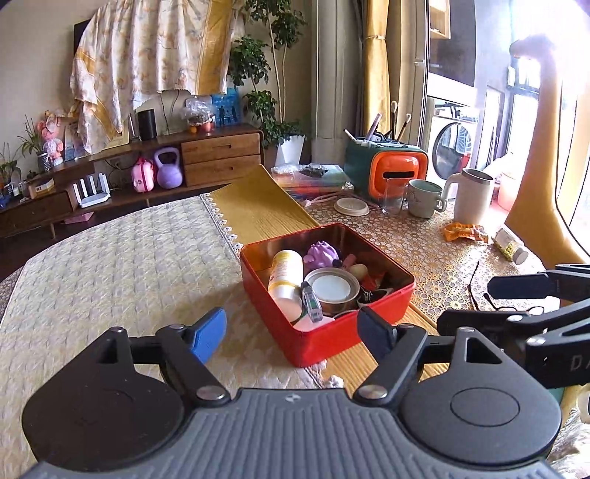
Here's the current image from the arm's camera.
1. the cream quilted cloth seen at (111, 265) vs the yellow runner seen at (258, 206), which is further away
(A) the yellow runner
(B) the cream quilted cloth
(A) the yellow runner
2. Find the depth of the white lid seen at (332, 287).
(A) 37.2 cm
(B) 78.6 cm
(A) 37.2 cm
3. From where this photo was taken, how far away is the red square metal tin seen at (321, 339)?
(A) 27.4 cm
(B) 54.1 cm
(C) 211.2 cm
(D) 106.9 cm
(A) 27.4 cm
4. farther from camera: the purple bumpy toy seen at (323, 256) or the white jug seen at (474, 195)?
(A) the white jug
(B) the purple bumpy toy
(A) the white jug
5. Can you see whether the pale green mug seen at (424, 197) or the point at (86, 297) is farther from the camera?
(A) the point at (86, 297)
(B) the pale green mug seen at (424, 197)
(B) the pale green mug seen at (424, 197)
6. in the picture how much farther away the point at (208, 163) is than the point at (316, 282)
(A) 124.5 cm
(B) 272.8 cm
(A) 124.5 cm
